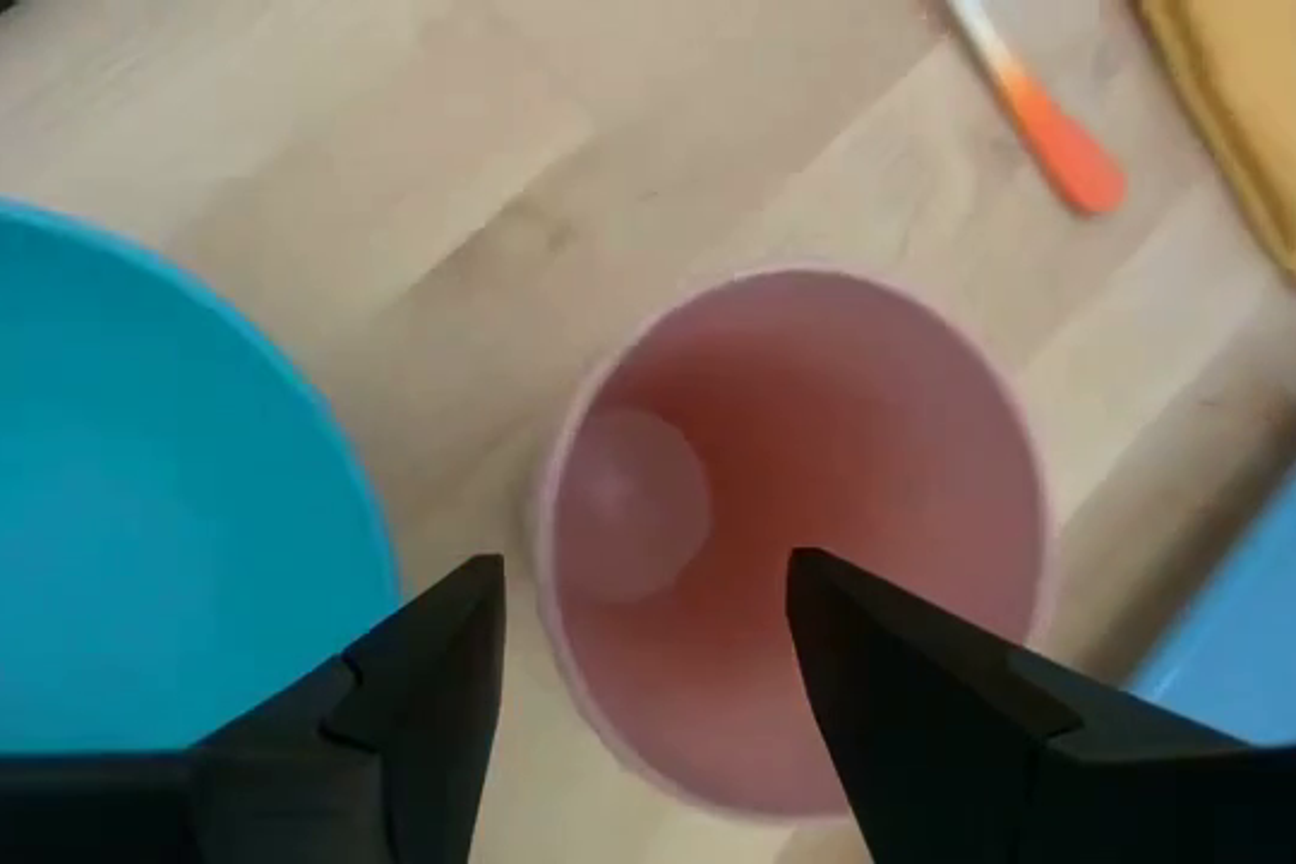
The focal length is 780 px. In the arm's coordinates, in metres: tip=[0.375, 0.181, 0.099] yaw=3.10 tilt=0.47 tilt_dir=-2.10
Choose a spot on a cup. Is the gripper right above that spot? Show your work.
Cup: pixel (802, 519)
Spot straight below the gripper: (515, 533)
Gap right in the picture ≈ 0.058 m
Gap up in the picture ≈ 0.005 m
Picture right, in the arm's axes = (cos(yaw), sin(yaw)) = (cos(3.10), sin(3.10)) = (-0.999, 0.042)
Picture up, in the arm's axes = (-sin(yaw), cos(yaw)) = (-0.042, -0.999)
Move = gap right · picture right + gap up · picture up = 0.058 · (-0.999, 0.042) + 0.005 · (-0.042, -0.999) = (-0.058, -0.003) m
Target = tip + move = (0.375, 0.181) + (-0.058, -0.003) = (0.317, 0.178) m
Length of the move = √((-0.058)² + (-0.003)²) = 0.058 m
Lined up (within 0.02 m)? 0.058 ≥ 0.02, so no
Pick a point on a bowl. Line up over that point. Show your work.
Bowl: pixel (34, 481)
Spot straight below the gripper: (515, 533)
Gap right in the picture ≈ -0.121 m
Gap up in the picture ≈ 0.013 m
Picture right, in the arm's axes = (cos(yaw), sin(yaw)) = (cos(3.10), sin(3.10)) = (-0.999, 0.042)
Picture up, in the arm's axes = (-sin(yaw), cos(yaw)) = (-0.042, -0.999)
Move = gap right · picture right + gap up · picture up = -0.121 · (-0.999, 0.042) + 0.013 · (-0.042, -0.999) = (0.120, -0.018) m
Target = tip + move = (0.375, 0.181) + (0.120, -0.018) = (0.495, 0.163) m
Length of the move = √(0.120² + (-0.018)²) = 0.121 m
Lined up already (within 0.02 m)? 0.121 ≥ 0.02, so no
